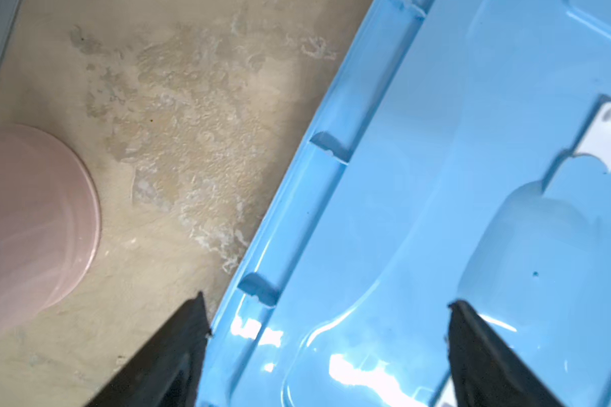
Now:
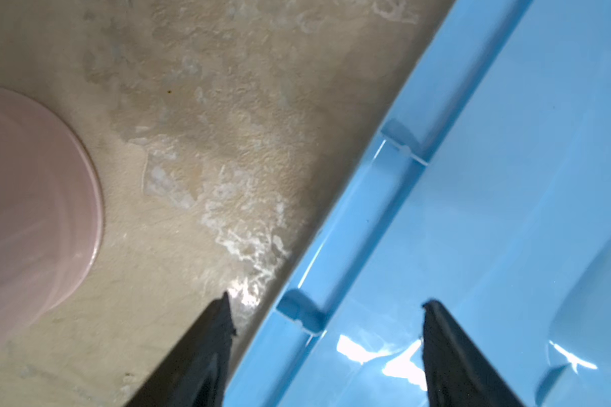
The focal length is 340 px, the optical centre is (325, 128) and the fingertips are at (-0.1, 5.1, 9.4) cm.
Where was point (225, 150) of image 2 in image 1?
[195, 163]
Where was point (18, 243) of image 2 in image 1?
[38, 236]
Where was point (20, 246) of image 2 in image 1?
[39, 239]
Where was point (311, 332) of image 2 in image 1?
[267, 306]
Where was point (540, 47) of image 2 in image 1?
[424, 70]
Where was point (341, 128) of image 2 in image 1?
[282, 141]
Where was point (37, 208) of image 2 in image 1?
[50, 210]
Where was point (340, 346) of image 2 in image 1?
[291, 317]
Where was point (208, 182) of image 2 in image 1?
[182, 189]
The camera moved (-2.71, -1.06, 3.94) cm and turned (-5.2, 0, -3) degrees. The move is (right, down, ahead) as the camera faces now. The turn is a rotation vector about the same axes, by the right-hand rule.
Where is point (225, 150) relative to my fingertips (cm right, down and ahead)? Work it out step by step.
Same point in image 1: (195, 163)
Lens distortion: small
With the camera's turn undone = (195, 163) rotated by (5.2, 0, 3) degrees = (195, 125)
Disparity in x = 195 - 225 = -30 px
Pixels from centre = 195 - 325 = -130 px
Depth = (focal length * move right - pixels from centre * move ahead) / disparity = (340 * (-2.71) - (-130) * 3.94) / (-30) = (-921.4 - (-512.2)) / (-30) = -409.2 / (-30) = 13.6 cm
Right of the camera = (x - centre x) * depth / focal length = (225 - 325) * 13.6 / 340 = -4.0 cm
Down from the camera = (y - centre y) * depth / focal length = (150 - 128) * 13.6 / 340 = 0.9 cm
Offset = (right, down, depth) - fingertips = (-4.0, 0.9, 13.6) - (-0.1, 5.1, 9.4) = (-3.9, -4.2, 4.2) cm
Would the fingertips close on that exact spot? no
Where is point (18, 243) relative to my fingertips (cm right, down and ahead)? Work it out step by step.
Same point in image 1: (38, 236)
Lens distortion: small
With the camera's turn undone = (38, 236) rotated by (5.2, 0, 3) degrees = (40, 188)
Disparity in y = 188 - 243 = -55 px
Pixels from centre = 188 - 128 = 60 px
Depth = (focal length * move down - pixels from centre * move ahead) / disparity = (340 * (-1.06) - 60 * 3.94) / (-55) = (-360.4 - 236.4) / (-55) = -596.8 / (-55) = 10.9 cm
Right of the camera ~ -9.9 cm
Down from the camera ~ 3.5 cm
Offset = (right, down, depth) - fingertips = (-9.9, 3.5, 10.9) - (-0.1, 5.1, 9.4) = (-9.8, -1.6, 1.5) cm
Would the fingertips close on that exact spot? no
